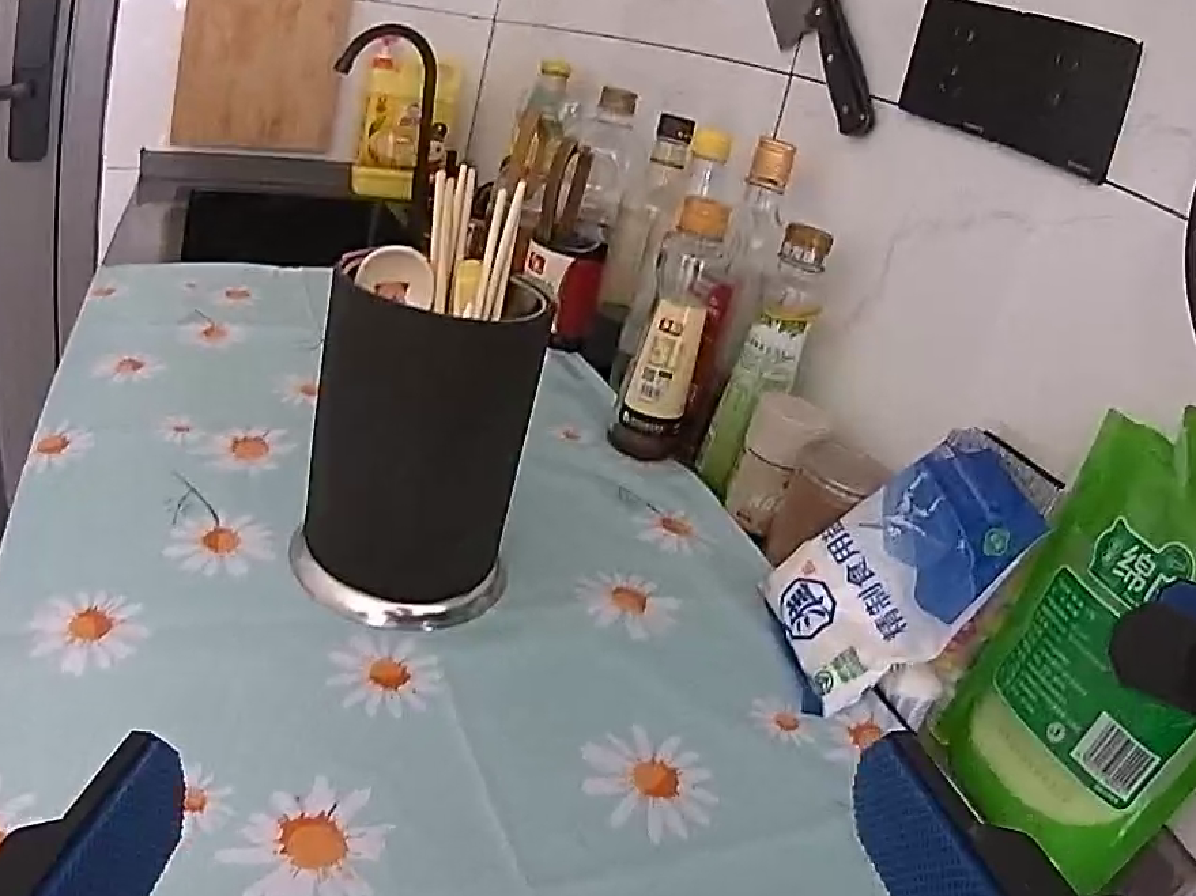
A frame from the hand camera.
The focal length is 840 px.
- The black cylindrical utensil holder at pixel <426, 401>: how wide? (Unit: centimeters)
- 10.0cm
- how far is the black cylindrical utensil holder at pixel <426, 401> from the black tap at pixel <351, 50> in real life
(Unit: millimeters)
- 868mm
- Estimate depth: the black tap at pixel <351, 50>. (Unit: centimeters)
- 99.2cm
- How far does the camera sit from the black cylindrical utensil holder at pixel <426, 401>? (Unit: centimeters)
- 36.5cm
